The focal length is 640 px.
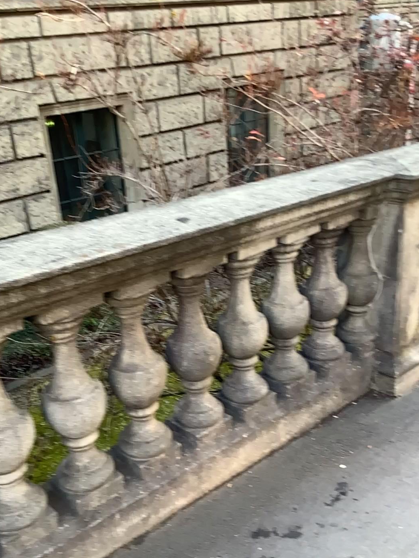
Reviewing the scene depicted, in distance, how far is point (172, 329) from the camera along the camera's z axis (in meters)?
2.24

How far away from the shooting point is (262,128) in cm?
326

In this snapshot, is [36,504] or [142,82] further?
[142,82]

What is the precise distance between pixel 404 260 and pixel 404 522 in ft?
3.89

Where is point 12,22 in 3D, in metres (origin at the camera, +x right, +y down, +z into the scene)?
(-0.69, -0.90, 2.25)

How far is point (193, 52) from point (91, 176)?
1.21 metres

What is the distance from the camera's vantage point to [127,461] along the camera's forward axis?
2.10 meters

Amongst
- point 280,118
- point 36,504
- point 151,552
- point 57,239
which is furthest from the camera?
point 280,118

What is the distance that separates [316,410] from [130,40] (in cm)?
172

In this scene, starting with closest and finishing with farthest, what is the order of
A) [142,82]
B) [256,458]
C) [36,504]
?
[36,504]
[256,458]
[142,82]

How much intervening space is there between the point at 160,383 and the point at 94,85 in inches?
49.4

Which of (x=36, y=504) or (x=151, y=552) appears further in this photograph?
(x=151, y=552)

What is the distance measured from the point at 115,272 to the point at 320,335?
1.29 meters

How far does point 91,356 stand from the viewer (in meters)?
2.15

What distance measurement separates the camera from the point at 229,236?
82.3 inches

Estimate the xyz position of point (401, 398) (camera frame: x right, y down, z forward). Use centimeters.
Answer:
(89, 56, 297)

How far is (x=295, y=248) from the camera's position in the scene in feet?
8.50

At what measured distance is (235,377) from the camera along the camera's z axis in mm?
2522

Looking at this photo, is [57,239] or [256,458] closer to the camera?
[57,239]

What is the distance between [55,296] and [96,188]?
73.4 inches

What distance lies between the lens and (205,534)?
213 centimetres

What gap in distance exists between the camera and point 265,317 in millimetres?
2591

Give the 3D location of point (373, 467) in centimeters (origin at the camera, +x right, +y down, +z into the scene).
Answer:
(64, 74, 247)
